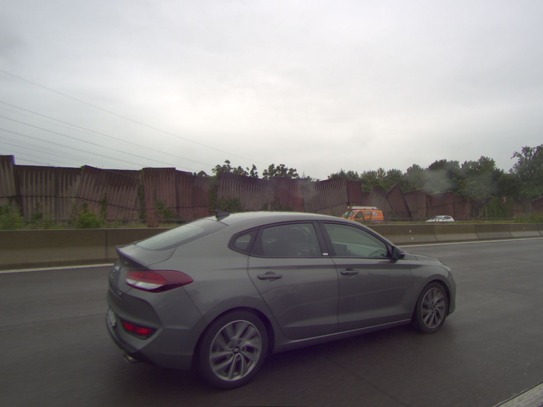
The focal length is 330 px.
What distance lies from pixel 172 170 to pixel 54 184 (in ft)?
30.5

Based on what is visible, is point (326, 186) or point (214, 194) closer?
point (214, 194)

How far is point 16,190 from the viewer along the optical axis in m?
24.8

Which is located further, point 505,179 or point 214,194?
point 505,179

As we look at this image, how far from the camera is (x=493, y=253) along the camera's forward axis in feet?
36.4

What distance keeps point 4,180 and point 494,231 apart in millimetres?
32768

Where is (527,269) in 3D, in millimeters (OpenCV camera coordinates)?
(6295, 1552, 8236)

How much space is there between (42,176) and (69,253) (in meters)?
27.5

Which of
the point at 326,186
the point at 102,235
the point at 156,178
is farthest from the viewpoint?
the point at 326,186

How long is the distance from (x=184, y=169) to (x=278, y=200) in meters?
10.9

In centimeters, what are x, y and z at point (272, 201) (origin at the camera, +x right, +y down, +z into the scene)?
(10, -15, 3623)

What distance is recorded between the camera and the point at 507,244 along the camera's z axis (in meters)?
13.8

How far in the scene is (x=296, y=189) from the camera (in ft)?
124

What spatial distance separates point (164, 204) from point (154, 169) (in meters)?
3.19

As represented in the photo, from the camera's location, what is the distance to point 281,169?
43.1 meters

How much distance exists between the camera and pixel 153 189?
2982 centimetres

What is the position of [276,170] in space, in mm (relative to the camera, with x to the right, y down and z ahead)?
(635, -4156, 43618)

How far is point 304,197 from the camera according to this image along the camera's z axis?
126 ft

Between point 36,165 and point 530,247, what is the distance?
3132 centimetres

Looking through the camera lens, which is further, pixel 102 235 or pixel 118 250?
pixel 102 235

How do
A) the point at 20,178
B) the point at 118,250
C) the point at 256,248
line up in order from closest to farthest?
the point at 118,250 → the point at 256,248 → the point at 20,178

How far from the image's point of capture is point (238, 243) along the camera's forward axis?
9.67ft

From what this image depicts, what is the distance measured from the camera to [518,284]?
6671 millimetres
